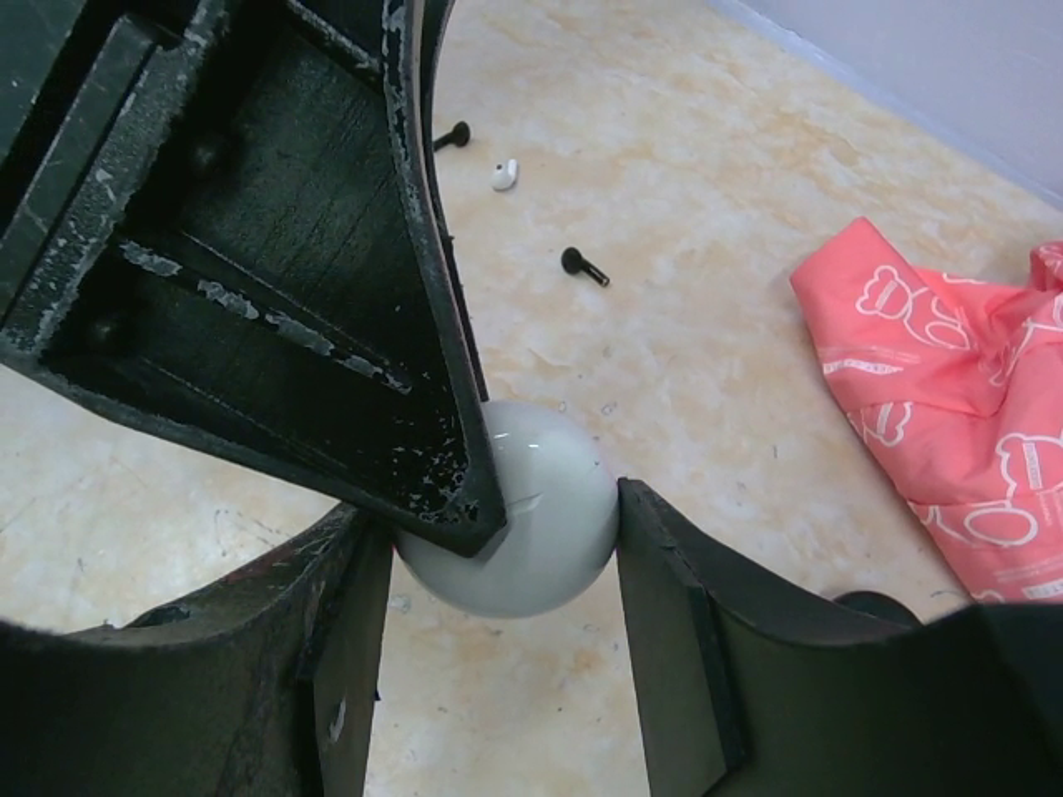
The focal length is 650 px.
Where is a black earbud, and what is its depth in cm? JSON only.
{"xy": [582, 266], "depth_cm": 39.8}
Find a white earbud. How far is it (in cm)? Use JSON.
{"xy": [504, 173], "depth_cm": 43.6}
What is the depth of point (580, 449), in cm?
13.3
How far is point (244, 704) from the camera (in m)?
0.07
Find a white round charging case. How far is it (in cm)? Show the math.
Location: (540, 507)
Edges: (460, 608), (582, 428)
Apparent size = √((582 - 460)² + (608 - 428)²) = 217 px
Physical size ≈ 4.5 cm
Distance = focal length · physical size / apparent size = 650 · 4.5 / 217 = 13.5 cm
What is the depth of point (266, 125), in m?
0.09
